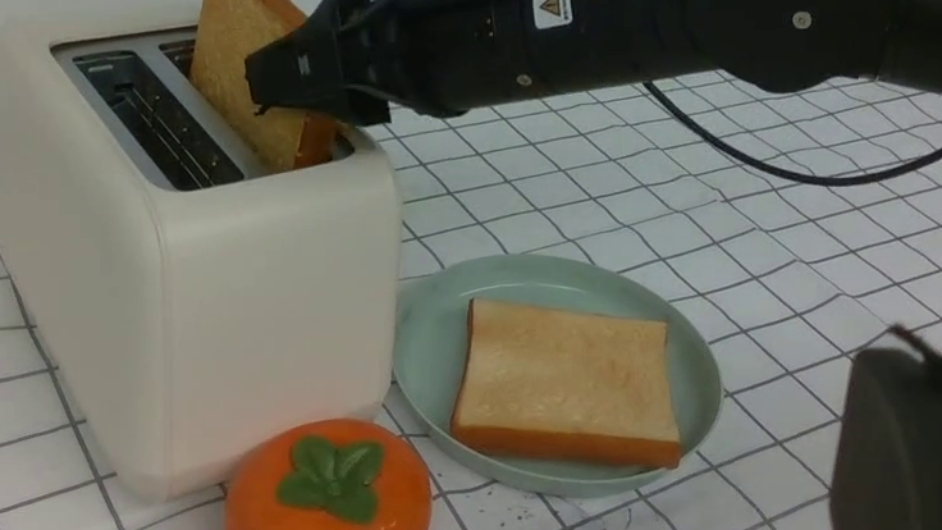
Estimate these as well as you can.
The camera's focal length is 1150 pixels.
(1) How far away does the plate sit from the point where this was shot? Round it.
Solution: 71 centimetres.
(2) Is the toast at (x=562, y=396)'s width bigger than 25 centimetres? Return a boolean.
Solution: False
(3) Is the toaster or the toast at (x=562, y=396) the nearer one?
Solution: The toaster.
